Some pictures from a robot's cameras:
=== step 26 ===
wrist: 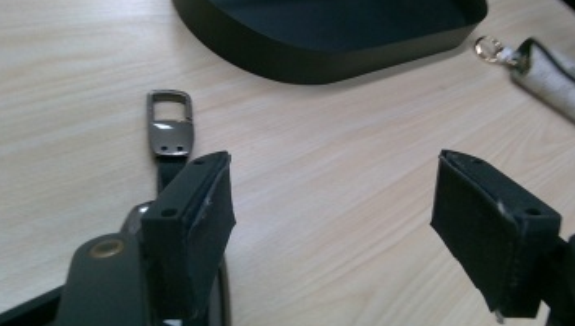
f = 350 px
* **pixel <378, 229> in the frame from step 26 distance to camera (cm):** 18.7
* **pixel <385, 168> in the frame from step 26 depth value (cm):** 21.0
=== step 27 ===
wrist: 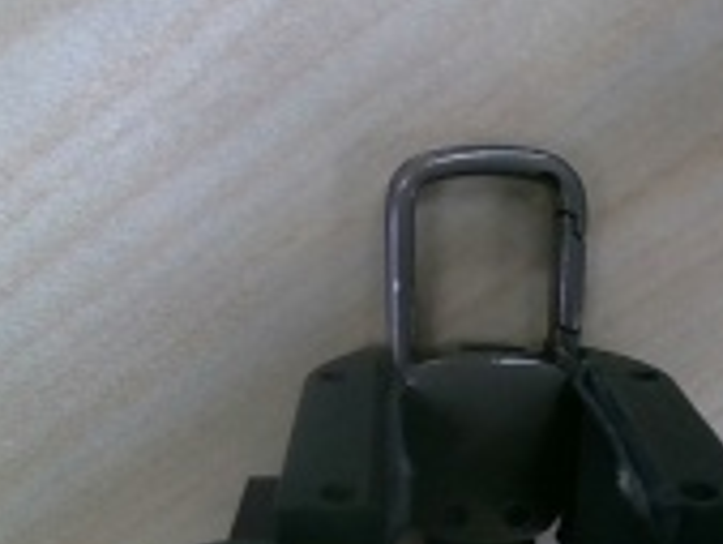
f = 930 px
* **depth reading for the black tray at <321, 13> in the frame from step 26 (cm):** 26.9
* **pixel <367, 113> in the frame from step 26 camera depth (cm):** 23.0
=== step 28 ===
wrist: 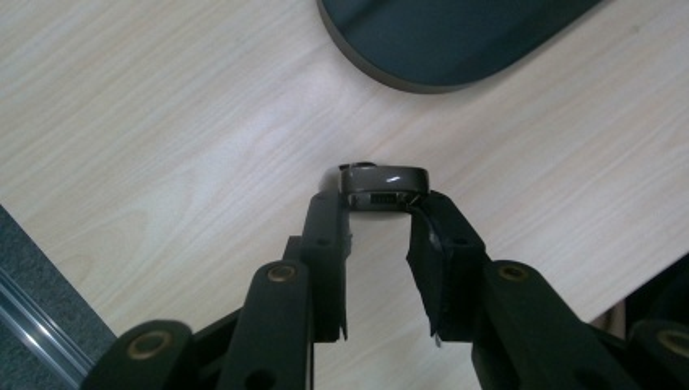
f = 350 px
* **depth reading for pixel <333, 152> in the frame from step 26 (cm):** 20.3
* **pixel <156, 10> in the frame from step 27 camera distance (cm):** 10.2
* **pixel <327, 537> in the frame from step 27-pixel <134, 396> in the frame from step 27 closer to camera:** pixel <327, 537> in the frame from step 27
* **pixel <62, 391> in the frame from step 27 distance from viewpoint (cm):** 10.7
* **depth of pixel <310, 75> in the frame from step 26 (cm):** 21.7
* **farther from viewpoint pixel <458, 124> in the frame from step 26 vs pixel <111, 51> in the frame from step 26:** pixel <458, 124> in the frame from step 26
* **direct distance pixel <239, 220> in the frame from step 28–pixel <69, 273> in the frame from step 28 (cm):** 12.2
